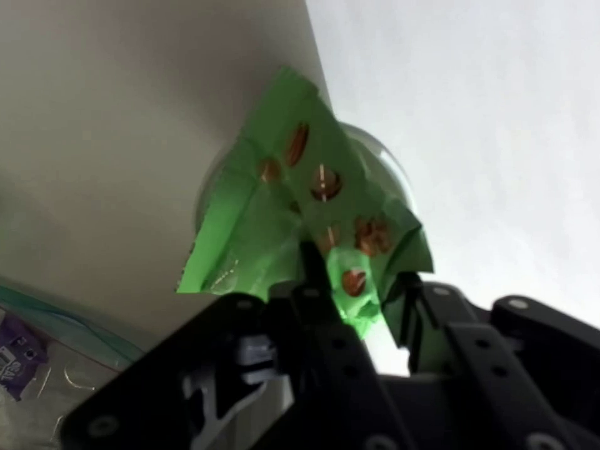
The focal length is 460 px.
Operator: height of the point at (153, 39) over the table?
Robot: approximately 0.0cm
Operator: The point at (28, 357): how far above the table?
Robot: approximately 1.9cm
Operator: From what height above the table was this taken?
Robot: approximately 29.0cm
